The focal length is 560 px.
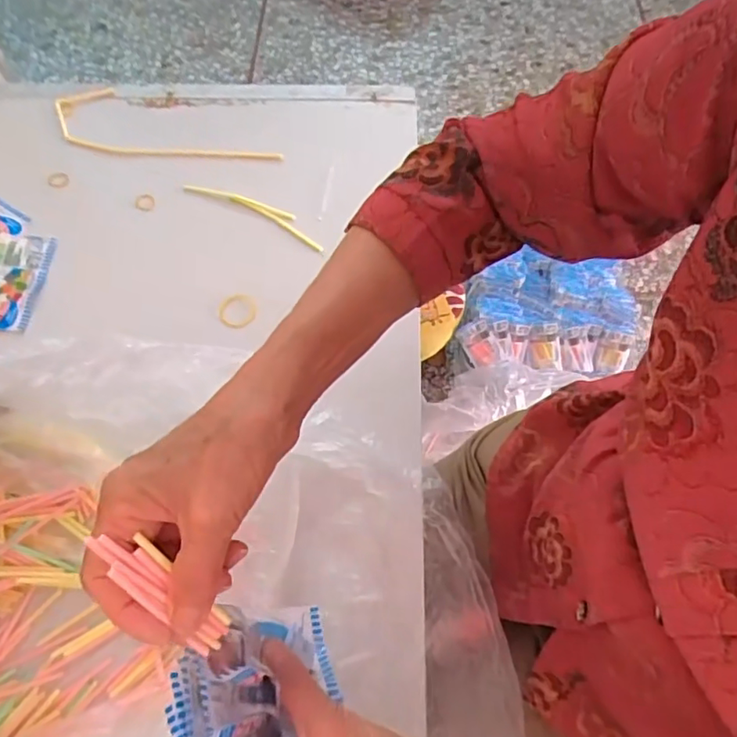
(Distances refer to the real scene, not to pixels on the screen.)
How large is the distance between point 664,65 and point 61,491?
47.6 cm

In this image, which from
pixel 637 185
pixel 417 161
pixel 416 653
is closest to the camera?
pixel 637 185

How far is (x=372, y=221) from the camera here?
0.318 meters

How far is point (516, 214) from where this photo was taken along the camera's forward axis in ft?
1.061

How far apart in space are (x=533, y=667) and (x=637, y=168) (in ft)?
1.323

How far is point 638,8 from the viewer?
206.5 centimetres

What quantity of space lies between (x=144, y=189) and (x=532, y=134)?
0.449 meters

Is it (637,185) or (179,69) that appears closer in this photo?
(637,185)

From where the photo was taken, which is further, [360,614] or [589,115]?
[360,614]

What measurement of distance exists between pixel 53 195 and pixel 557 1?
2.228 meters

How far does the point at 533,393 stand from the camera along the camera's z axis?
992 mm

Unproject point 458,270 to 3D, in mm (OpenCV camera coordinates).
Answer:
(57, -62, 353)

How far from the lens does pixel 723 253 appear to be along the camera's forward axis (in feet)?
0.740

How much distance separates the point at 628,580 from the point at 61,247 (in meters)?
0.578

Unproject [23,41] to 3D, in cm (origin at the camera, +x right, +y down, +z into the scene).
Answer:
(-109.9, -104.2, 179.1)

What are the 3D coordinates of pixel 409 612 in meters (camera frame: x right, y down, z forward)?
(0.030, 0.177, 0.409)

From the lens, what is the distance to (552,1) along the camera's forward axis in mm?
2152

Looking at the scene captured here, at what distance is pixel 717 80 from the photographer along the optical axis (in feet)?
0.720

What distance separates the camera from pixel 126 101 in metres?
0.661

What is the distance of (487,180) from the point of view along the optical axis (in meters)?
0.326

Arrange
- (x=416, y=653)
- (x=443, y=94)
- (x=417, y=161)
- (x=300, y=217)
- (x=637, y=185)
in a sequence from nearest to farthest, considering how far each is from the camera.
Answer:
1. (x=637, y=185)
2. (x=417, y=161)
3. (x=416, y=653)
4. (x=300, y=217)
5. (x=443, y=94)

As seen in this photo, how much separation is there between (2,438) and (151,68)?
1724mm

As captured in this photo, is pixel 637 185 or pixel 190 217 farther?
pixel 190 217
